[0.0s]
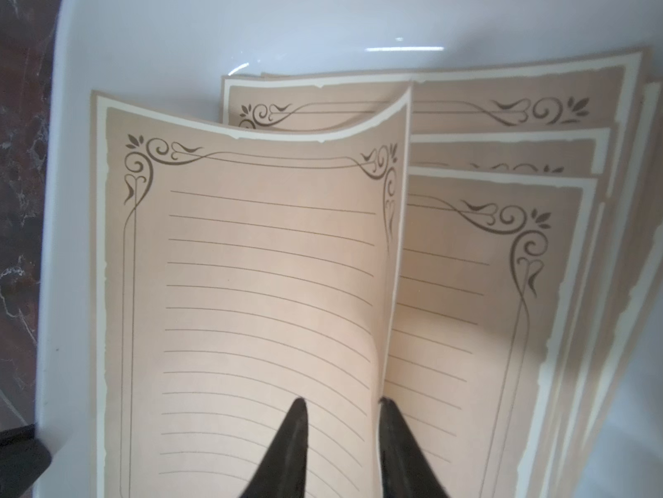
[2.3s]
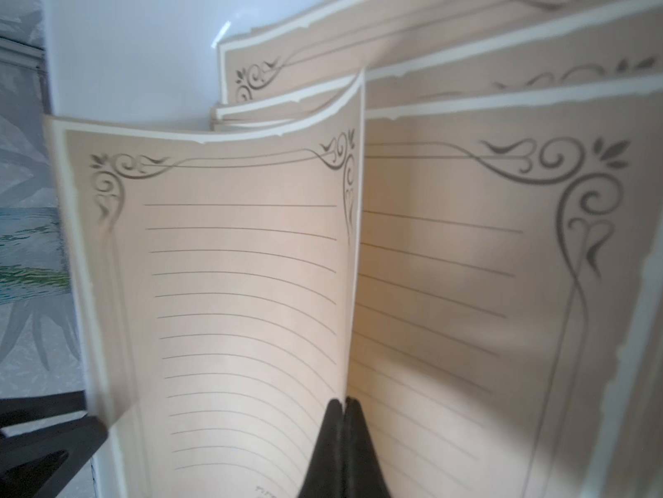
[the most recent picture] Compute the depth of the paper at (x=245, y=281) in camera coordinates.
6 inches.
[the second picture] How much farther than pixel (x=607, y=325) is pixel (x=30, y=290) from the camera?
Just about 19 inches.
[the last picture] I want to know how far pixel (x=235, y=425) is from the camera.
The camera is 7 inches from pixel (x=235, y=425).
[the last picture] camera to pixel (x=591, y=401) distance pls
Maybe 3 inches.
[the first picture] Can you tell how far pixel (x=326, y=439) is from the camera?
Maybe 6 inches.
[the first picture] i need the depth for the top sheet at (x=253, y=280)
Roughly 6 inches.
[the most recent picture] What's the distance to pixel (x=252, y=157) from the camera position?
Its depth is about 6 inches.
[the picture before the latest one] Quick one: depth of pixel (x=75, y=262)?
Somewhere near 5 inches.
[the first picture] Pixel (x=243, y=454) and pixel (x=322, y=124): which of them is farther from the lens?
I'd go with pixel (x=243, y=454).
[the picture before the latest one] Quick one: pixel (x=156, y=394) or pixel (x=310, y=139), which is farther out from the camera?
Pixel (x=156, y=394) is deeper.
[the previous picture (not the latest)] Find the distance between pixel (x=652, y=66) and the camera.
About 3 inches.
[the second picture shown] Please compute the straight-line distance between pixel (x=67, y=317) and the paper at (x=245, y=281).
Close to 26 inches.
